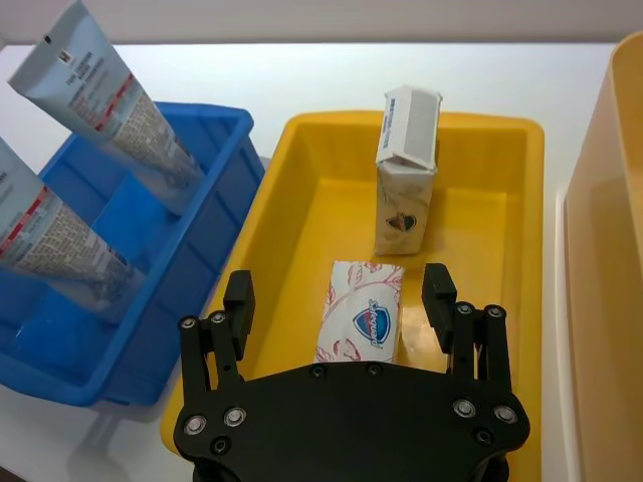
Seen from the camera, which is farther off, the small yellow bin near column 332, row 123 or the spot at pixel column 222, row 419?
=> small yellow bin near column 332, row 123
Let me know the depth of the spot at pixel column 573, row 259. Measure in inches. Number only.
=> 10.3
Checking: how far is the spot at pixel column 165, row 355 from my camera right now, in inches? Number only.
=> 11.3
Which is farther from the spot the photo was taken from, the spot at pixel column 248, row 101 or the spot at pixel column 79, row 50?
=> spot at pixel column 248, row 101
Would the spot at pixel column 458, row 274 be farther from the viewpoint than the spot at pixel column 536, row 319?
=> yes
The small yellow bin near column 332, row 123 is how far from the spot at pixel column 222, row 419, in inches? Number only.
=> 9.5
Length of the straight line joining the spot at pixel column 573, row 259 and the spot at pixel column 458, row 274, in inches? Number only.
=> 2.9
